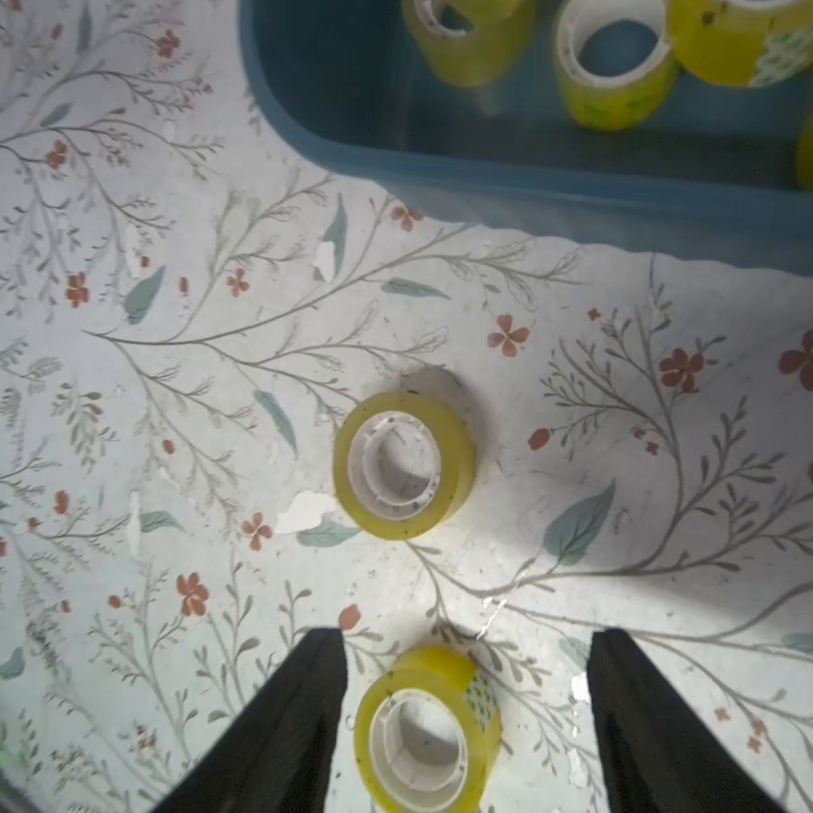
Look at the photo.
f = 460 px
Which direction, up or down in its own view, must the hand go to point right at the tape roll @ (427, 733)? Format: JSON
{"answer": "down"}

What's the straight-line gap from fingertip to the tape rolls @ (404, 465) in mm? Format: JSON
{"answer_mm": 90}

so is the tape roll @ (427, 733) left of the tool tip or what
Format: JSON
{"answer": true}

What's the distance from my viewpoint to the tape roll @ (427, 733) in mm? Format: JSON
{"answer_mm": 170}

